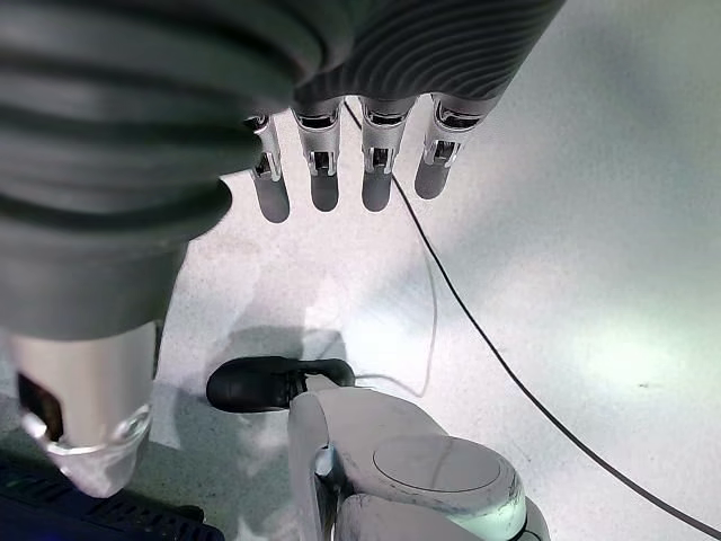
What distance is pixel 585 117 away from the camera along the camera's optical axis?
609 mm

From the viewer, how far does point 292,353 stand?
53.3cm

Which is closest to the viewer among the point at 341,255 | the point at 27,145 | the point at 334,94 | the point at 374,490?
the point at 27,145

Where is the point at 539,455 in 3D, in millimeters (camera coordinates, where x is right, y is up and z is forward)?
(314, -271, 577)

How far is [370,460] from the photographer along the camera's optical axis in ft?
0.639

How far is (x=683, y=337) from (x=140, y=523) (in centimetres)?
84.5

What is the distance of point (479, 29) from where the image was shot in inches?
2.45

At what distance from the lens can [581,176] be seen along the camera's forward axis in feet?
1.984

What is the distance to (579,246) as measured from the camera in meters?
0.596

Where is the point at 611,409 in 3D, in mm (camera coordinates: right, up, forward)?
(445, -204, 597)

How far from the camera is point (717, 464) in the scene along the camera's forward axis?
2.074 ft

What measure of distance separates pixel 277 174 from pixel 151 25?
127 millimetres

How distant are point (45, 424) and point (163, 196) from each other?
52 mm

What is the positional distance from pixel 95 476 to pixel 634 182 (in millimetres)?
809

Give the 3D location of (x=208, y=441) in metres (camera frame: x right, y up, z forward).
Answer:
(-0.184, -0.211, 0.493)

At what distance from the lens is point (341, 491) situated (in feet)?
0.621

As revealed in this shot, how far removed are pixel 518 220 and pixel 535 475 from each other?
408 mm

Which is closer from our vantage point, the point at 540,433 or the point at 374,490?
the point at 374,490

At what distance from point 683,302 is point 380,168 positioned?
0.742m

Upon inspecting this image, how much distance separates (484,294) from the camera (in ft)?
1.874

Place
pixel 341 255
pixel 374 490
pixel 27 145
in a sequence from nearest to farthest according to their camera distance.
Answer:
pixel 27 145, pixel 374 490, pixel 341 255

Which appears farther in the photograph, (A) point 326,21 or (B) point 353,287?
(B) point 353,287

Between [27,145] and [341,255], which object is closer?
[27,145]
